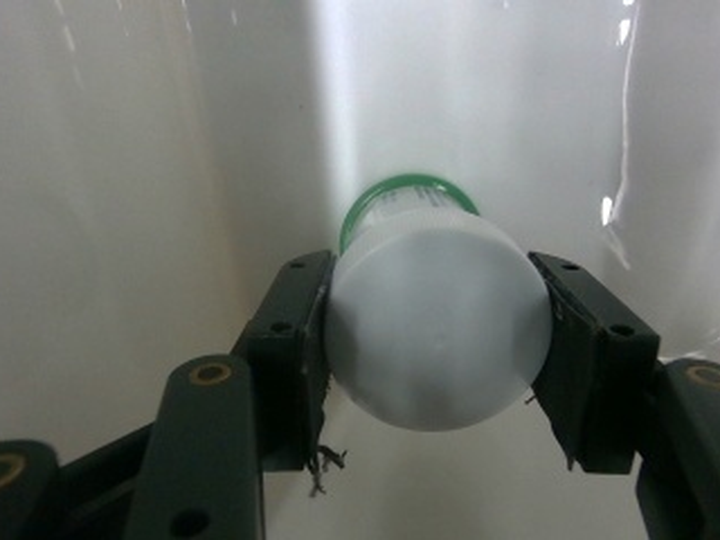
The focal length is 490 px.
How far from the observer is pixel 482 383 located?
0.085 m

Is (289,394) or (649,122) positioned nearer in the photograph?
(289,394)

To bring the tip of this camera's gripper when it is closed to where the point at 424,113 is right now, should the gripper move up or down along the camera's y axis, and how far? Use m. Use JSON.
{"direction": "up", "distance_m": 0.048}

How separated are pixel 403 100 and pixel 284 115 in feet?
0.105

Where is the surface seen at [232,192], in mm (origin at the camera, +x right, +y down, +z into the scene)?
(-36, -22, 141)

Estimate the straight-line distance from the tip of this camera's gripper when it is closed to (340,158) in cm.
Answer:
4.7

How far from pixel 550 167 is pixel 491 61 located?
0.033 meters

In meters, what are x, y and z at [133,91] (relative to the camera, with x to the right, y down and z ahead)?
(-0.060, -0.047, 0.131)

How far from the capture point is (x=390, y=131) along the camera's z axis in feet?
0.429

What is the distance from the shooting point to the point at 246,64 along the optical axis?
0.126 metres

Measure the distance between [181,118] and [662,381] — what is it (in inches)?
4.96

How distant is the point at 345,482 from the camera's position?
0.188m

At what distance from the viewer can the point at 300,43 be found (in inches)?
4.85

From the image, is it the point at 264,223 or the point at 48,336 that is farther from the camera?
the point at 48,336

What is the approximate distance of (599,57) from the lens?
11.9cm

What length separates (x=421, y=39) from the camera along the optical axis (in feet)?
0.396

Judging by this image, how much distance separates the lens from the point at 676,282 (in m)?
0.143

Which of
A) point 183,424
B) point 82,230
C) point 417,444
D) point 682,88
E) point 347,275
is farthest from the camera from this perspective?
point 417,444

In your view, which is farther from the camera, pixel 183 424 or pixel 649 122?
pixel 649 122

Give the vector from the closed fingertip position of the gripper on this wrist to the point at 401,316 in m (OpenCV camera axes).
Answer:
(-0.006, 0.001, -0.029)

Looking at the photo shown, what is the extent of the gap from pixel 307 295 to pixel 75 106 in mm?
96

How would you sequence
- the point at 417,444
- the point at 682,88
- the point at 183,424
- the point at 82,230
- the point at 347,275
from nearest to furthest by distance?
the point at 183,424, the point at 347,275, the point at 682,88, the point at 82,230, the point at 417,444

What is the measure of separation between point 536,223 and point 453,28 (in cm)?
5.8

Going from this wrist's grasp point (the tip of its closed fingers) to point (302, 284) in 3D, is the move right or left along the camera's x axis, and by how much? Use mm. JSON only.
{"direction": "left", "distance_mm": 24}

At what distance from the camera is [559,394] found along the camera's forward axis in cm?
8.2

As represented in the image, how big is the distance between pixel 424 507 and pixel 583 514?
6.3cm

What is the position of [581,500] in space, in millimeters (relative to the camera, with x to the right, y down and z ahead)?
(85, 89, 184)
